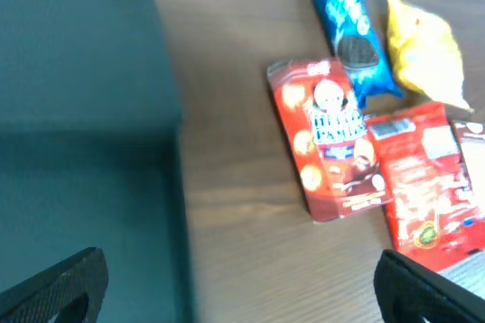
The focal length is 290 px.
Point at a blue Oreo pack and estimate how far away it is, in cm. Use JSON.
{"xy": [341, 12], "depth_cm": 31.4}
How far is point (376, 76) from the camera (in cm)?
30.5
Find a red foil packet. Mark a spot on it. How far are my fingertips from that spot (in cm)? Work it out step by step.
Where the fingertips would meet: pixel (235, 264), depth ≈ 9.5 cm
Red foil packet: pixel (321, 118), depth ≈ 26.1 cm
Ahead = object depth - fingertip depth = 26.1 - 9.5 = 16.6 cm
Right of the fingertips ≈ 7.5 cm
Down from the fingertips ≈ -7.2 cm
Distance = sqrt(ahead^2 + right^2 + down^2) = sqrt(16.6^2 + 7.5^2 + (-7.2)^2) = 19.6 cm
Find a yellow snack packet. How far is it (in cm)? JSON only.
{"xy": [424, 50], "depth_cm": 33.8}
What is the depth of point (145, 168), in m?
0.239
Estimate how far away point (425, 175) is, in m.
0.294
